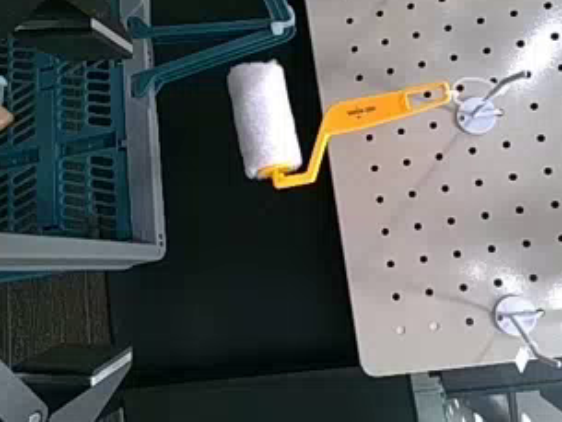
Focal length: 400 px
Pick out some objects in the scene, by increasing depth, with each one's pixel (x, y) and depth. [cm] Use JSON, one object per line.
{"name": "yellow paint roller", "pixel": [264, 122], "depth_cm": 28.1}
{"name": "yellow handled tool", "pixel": [363, 113], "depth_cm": 29.7}
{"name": "metal pegboard hook", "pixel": [515, 317], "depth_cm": 32.5}
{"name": "metal pegboard hook", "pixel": [478, 117], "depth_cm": 34.6}

